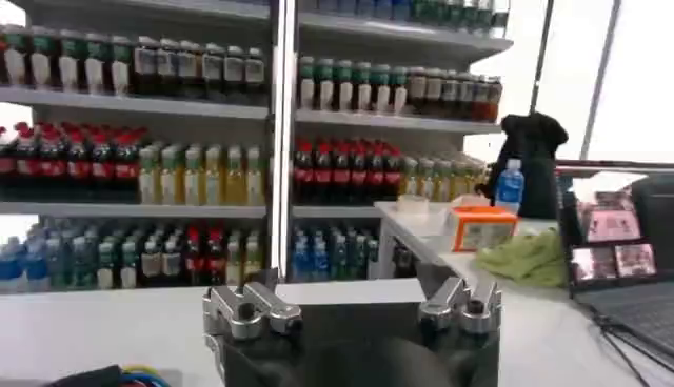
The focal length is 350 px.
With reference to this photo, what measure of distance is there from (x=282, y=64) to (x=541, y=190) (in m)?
0.939

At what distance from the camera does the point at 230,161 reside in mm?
1252

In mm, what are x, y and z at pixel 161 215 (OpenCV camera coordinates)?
(-630, 53, 1217)

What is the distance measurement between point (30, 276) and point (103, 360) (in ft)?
3.679

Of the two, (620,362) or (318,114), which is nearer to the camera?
(620,362)

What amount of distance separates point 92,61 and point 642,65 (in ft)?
9.307

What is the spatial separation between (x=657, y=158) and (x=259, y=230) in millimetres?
2569

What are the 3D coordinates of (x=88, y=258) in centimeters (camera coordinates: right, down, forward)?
(-88.7, 20.5, 121.4)

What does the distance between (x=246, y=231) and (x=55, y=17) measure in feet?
3.569

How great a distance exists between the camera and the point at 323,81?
50.42 inches

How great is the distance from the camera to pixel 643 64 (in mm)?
2096

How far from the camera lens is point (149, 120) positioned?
4.757ft

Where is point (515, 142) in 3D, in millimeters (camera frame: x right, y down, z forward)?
(600, -197, 1193)

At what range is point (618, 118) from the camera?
2.179 meters

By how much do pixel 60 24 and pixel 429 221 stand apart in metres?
1.555

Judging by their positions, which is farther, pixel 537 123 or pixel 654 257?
pixel 537 123

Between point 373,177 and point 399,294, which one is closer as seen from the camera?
point 399,294

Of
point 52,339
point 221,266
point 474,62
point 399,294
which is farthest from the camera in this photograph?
point 474,62

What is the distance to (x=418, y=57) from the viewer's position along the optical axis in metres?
1.614

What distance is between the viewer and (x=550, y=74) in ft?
6.825

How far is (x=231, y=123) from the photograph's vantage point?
5.051 ft

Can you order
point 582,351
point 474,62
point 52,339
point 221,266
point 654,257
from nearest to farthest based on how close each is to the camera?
point 52,339 < point 582,351 < point 654,257 < point 221,266 < point 474,62

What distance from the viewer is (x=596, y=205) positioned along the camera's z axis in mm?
653
